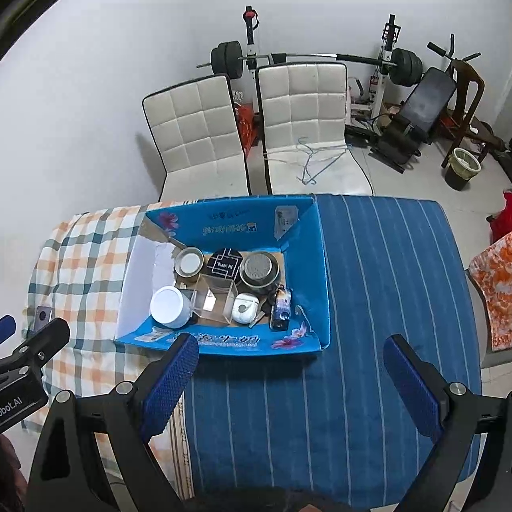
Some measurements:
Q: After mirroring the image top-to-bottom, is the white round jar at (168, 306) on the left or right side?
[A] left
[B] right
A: A
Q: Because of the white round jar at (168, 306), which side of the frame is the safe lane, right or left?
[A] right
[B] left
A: A
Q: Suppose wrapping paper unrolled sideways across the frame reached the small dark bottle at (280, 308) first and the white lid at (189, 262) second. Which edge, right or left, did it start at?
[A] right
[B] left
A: A
